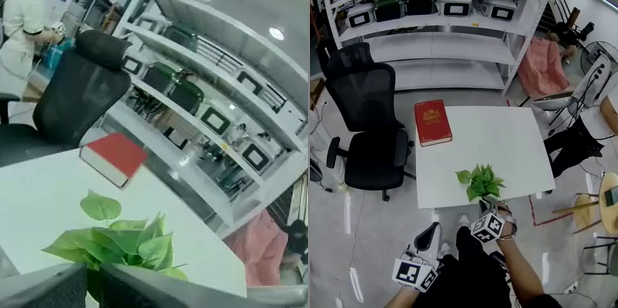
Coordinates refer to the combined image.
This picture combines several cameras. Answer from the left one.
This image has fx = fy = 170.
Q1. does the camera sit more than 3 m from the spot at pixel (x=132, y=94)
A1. Yes

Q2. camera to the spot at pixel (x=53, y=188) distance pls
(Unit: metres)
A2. Maybe 0.326 m.

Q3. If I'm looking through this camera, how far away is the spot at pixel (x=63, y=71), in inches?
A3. Around 33.5 in.

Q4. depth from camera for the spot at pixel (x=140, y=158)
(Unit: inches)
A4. Around 25.3 in.

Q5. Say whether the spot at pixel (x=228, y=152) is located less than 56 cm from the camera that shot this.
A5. No

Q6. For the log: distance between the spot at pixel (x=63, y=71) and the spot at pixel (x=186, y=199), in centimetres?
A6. About 197.2 cm.

